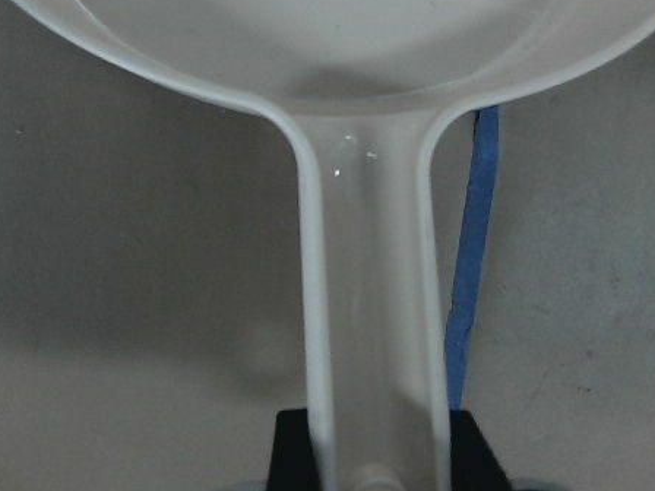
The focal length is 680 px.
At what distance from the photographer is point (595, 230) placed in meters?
0.26

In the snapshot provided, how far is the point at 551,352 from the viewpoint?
26.4 cm

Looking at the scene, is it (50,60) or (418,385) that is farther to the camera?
(50,60)

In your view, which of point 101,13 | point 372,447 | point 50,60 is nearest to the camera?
point 372,447

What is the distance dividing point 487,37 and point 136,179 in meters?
0.13

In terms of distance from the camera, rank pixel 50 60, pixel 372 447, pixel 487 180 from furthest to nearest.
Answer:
pixel 487 180, pixel 50 60, pixel 372 447

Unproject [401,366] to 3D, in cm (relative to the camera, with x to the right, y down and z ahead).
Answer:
(1.6, 2.5, 14.4)

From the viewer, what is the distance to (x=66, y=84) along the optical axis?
22.8 cm

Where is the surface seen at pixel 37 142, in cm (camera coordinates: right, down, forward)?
(-9.9, -3.5, 23.0)

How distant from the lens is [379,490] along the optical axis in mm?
138

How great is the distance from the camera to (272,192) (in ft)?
0.79

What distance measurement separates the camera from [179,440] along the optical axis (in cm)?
25.3

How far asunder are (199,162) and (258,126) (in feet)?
0.08

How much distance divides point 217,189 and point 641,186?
16.0 cm

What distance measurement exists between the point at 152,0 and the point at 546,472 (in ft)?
0.74

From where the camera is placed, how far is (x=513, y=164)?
25.1 cm

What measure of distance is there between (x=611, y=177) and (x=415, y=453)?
0.16m

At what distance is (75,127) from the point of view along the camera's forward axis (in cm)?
23.1

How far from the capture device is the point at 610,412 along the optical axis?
0.27 metres

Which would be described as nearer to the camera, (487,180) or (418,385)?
(418,385)

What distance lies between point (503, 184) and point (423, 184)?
0.360 ft

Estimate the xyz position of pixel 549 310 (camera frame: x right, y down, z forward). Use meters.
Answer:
(0.085, 0.025, 0.262)

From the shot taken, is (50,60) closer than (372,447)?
No
